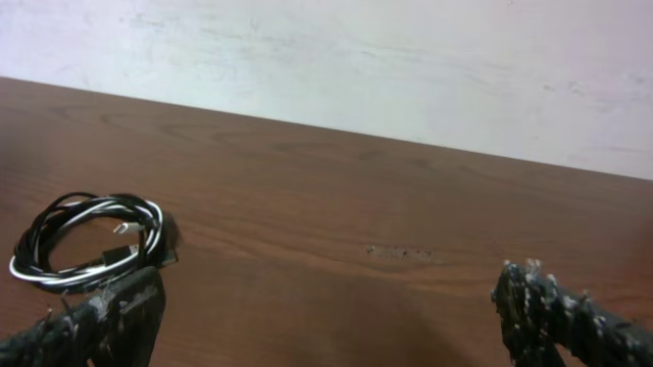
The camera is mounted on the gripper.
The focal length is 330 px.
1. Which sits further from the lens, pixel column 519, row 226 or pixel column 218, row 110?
I think pixel column 218, row 110.
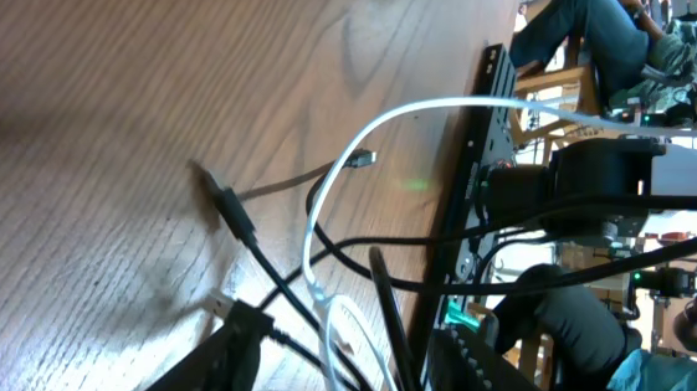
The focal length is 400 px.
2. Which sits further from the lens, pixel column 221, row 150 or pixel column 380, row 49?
I think pixel column 380, row 49.
